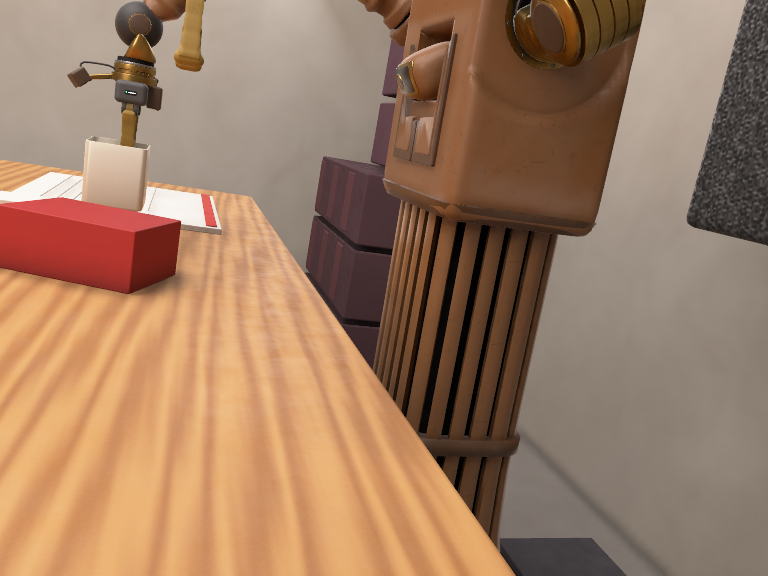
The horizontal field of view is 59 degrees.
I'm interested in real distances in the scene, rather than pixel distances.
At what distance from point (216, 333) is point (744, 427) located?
1.426m

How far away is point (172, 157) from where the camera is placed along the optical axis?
11.116 ft

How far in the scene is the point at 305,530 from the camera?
1.367 feet

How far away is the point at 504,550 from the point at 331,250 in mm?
1671

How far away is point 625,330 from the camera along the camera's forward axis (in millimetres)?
2117

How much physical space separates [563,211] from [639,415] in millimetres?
1284

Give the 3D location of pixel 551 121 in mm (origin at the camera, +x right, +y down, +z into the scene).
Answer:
(224, -222, 905)

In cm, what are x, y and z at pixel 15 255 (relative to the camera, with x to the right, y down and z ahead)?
(-45.8, -4.0, 84.3)

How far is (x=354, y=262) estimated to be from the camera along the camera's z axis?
262.9cm

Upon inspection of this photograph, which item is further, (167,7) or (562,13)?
(167,7)

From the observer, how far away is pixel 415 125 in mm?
1026

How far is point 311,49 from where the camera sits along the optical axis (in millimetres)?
3438

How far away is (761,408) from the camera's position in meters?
1.614

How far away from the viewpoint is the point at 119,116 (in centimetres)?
327.6

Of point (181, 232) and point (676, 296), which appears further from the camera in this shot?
point (676, 296)

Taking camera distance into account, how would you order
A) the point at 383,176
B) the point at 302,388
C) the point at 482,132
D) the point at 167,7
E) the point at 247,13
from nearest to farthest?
the point at 302,388 < the point at 482,132 < the point at 167,7 < the point at 383,176 < the point at 247,13

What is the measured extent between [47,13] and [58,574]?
3.370 meters

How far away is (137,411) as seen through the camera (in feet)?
1.748

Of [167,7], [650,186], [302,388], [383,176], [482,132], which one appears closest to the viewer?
[302,388]

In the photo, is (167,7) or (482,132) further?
(167,7)

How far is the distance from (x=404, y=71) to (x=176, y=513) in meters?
0.738

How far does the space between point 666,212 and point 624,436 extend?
2.252 feet

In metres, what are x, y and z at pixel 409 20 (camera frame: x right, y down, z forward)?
(0.042, -0.442, 1.121)
